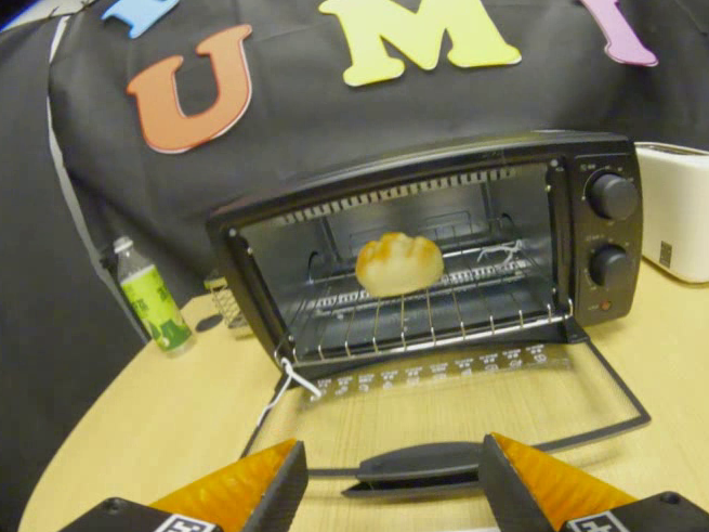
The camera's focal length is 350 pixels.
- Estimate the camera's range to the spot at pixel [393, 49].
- Its depth is about 55.5 centimetres.
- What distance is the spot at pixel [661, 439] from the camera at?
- The spot at pixel [661, 439] sits about 13.3 centimetres away.
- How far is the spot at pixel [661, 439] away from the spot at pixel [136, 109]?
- Just about 101.3 centimetres.
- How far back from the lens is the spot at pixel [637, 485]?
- It's roughly 11.2 centimetres from the lens.
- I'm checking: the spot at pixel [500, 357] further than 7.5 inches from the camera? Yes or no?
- Yes.
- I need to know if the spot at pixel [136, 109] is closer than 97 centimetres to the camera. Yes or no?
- Yes.
